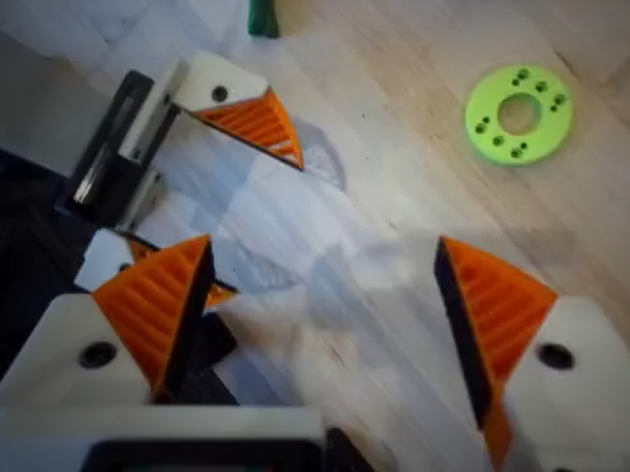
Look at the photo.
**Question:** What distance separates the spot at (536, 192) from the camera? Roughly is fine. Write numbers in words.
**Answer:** forty-four centimetres

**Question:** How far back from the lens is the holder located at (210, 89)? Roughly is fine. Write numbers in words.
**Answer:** thirty centimetres

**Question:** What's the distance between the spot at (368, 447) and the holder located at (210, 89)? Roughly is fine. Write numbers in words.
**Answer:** thirty-seven centimetres

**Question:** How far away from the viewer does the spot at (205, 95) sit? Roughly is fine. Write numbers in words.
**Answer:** thirty centimetres

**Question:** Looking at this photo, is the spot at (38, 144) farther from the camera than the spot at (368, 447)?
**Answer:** no

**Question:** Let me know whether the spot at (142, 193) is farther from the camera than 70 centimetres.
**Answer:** no

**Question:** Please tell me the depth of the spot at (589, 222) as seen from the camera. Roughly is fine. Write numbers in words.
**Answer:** forty-three centimetres

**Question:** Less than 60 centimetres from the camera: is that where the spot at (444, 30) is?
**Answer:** yes

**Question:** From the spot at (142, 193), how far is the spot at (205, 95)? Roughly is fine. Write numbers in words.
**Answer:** eight centimetres

